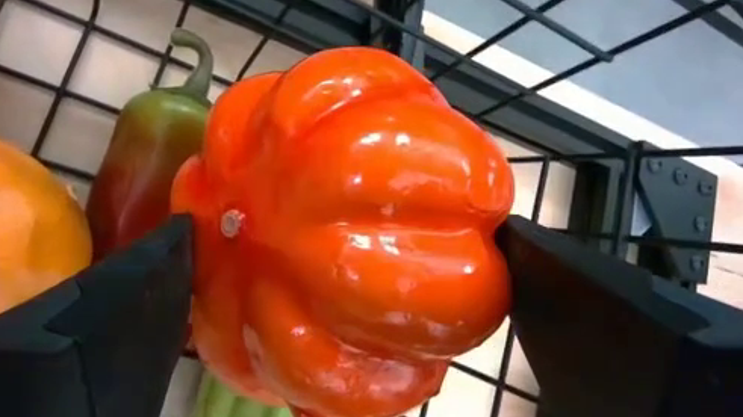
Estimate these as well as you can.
### In the wrist camera image, what side-to-side and up-down translation aligns the tool tip with the glossy orange ribbed pepper at 351,228? In m, please.
left: 0.004 m, then up: 0.013 m

### What distance separates the glossy orange ribbed pepper at 351,228 from the camera? In m, please.
approx. 0.087 m

